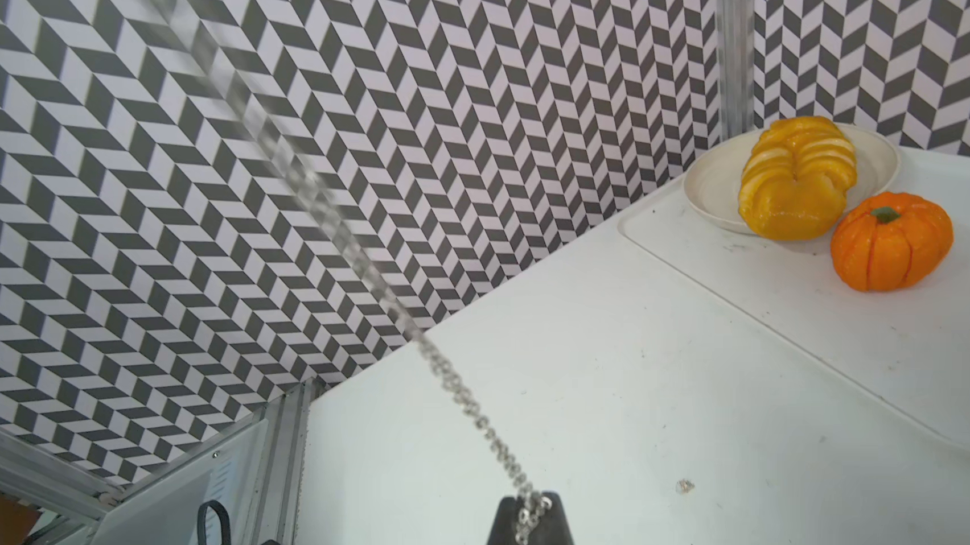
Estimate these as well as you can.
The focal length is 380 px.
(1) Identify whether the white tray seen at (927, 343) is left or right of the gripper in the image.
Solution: right
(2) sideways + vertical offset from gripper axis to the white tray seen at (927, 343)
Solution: right: 30.0 centimeters, down: 6.8 centimeters
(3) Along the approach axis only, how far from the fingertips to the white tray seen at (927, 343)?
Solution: 16.5 centimeters
